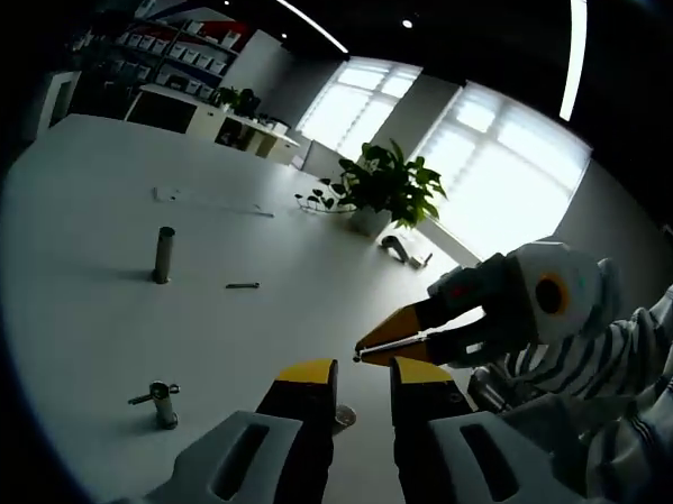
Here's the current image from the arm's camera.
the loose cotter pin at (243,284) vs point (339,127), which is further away point (339,127)
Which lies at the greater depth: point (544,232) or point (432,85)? point (432,85)
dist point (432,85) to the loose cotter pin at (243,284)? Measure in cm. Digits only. 320
